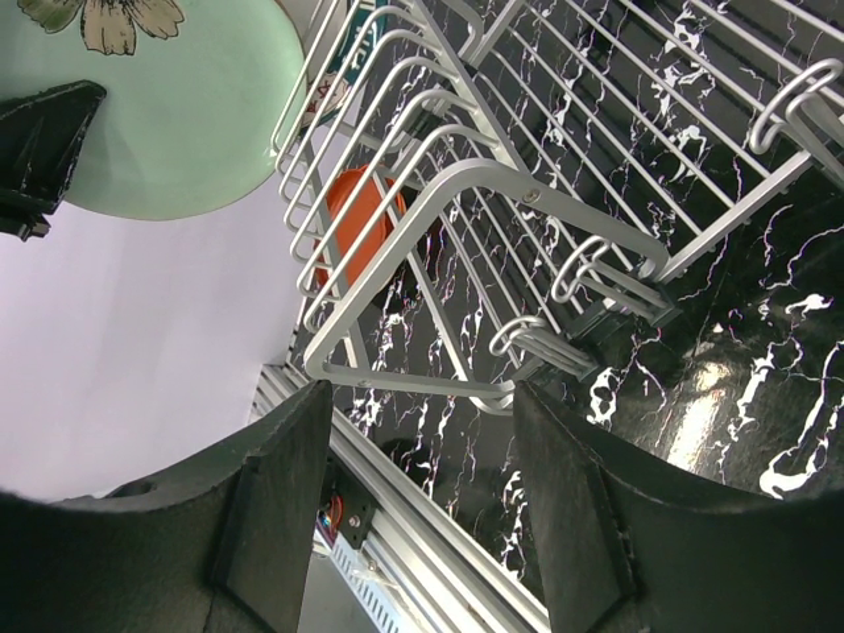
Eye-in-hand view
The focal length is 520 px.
Relative to the gripper, how far over to the left or right is the plate at pixel [198, 75]? No need to be exact.
Answer: left 15 cm
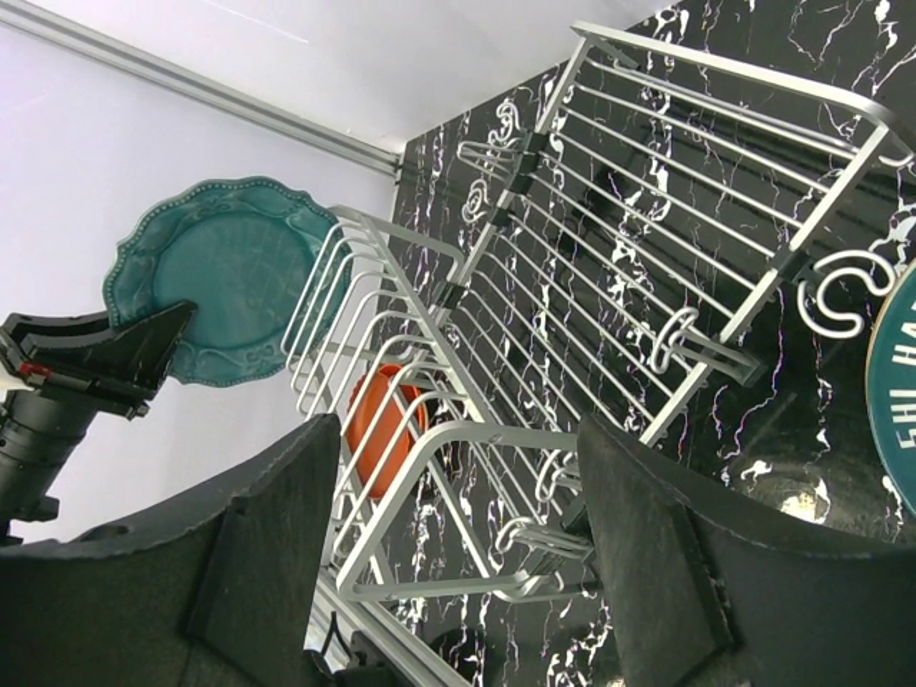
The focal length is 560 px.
Relative to the gripper, how far over to the left or right is the teal plate at pixel [231, 246]? No need to be exact.
Answer: left 20 cm
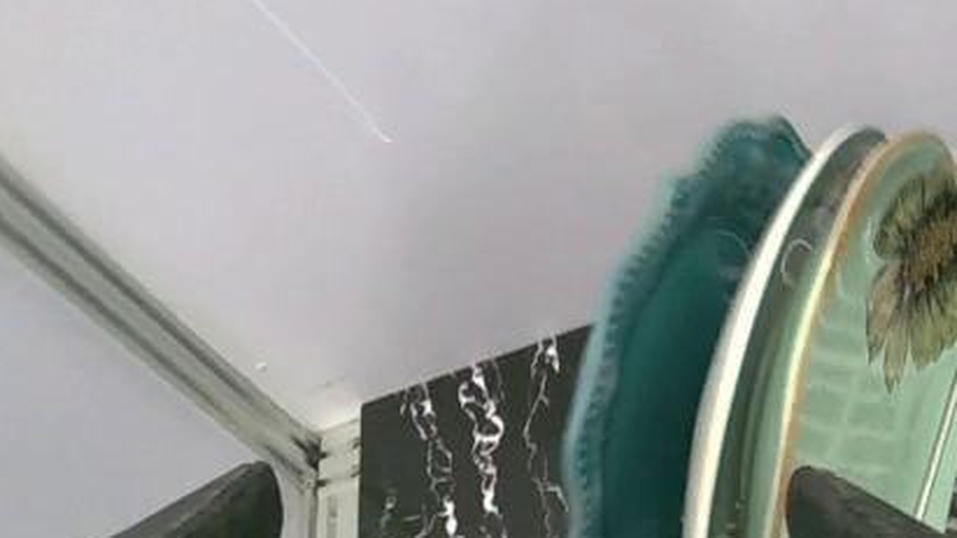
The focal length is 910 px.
Relative to the gripper, how far over to the left or right is the teal plate at pixel [671, 289]? No need to be exact.
Answer: right 4 cm
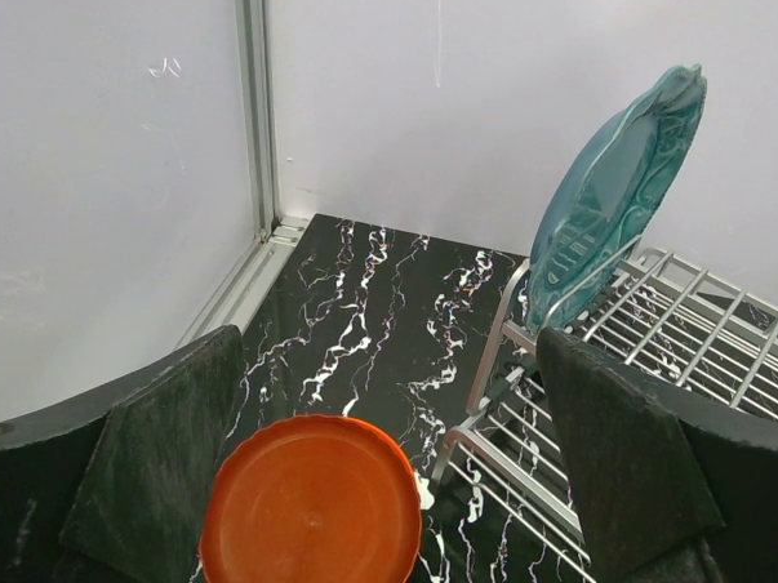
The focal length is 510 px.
Relative to the gripper, how far over to the left or right is the orange plate at pixel [314, 502]? No need to be exact.
Answer: left 7 cm
